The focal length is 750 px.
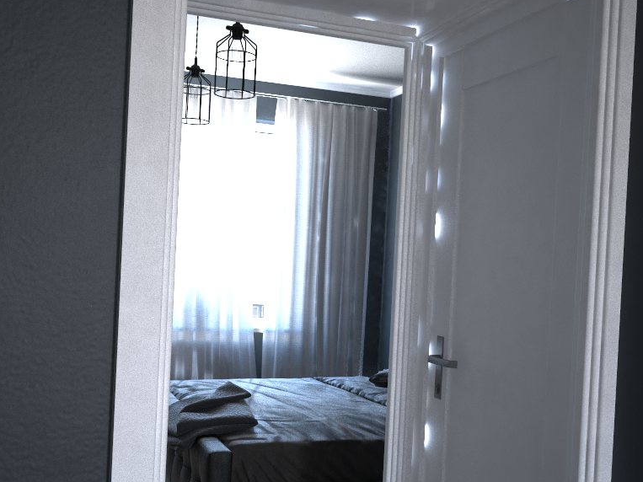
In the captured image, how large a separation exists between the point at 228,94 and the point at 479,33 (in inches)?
157

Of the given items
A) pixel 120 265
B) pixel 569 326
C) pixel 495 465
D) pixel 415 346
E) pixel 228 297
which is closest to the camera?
pixel 120 265

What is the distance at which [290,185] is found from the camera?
6283 millimetres

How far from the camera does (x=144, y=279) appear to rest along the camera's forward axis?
135 cm

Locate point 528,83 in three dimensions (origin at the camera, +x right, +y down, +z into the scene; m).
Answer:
(0.59, -0.45, 2.18)

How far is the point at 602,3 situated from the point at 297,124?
4667 millimetres

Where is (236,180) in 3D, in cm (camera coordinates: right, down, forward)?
(-70, -50, 617)

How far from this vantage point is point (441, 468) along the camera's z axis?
2458 millimetres

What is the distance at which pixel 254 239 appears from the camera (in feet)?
21.8

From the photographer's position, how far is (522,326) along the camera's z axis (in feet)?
6.99

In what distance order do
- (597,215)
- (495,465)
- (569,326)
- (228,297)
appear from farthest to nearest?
1. (228,297)
2. (495,465)
3. (569,326)
4. (597,215)

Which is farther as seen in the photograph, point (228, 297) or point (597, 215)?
point (228, 297)

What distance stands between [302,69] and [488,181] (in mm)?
4164

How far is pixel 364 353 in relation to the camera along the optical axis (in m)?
6.81

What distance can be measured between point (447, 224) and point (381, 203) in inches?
173

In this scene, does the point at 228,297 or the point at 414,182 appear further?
the point at 228,297

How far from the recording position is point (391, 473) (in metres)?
2.61

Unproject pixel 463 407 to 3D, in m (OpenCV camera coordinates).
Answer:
(0.45, 0.53, 2.38)

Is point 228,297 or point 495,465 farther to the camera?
point 228,297

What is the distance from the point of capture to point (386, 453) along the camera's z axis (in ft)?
8.62

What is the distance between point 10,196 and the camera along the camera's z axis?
1.30 m

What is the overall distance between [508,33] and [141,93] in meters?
1.32

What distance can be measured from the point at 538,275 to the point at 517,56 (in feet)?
2.11
